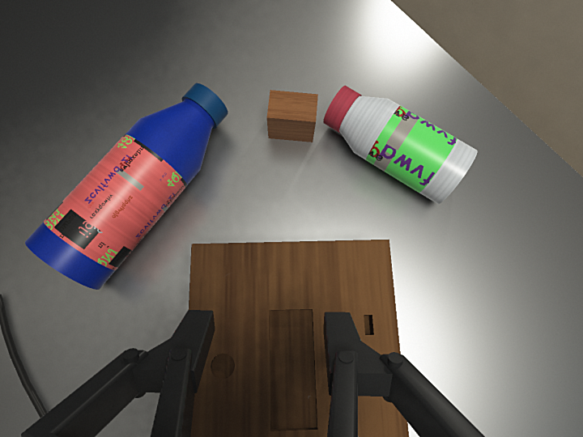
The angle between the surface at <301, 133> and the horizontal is 90 deg.
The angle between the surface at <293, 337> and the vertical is 90 deg.
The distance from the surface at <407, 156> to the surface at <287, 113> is 9 centimetres.
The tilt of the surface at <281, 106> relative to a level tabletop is 0 deg.
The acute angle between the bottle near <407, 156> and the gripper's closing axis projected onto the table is 33 deg.
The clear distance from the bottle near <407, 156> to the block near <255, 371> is 5 centimetres.
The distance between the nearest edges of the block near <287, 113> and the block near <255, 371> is 9 centimetres.
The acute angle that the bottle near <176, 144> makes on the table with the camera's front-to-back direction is 31 deg.
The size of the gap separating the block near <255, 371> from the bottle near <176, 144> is 4 centimetres.
